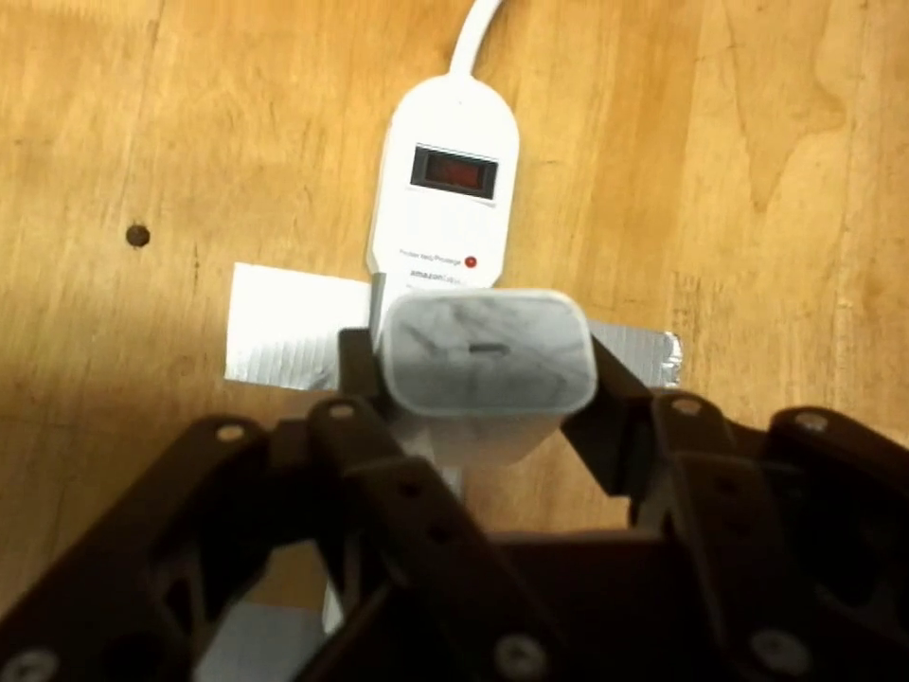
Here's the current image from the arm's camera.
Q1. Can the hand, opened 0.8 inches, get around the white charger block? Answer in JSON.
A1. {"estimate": false}

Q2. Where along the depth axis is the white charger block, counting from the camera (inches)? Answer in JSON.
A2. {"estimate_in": 5.6}

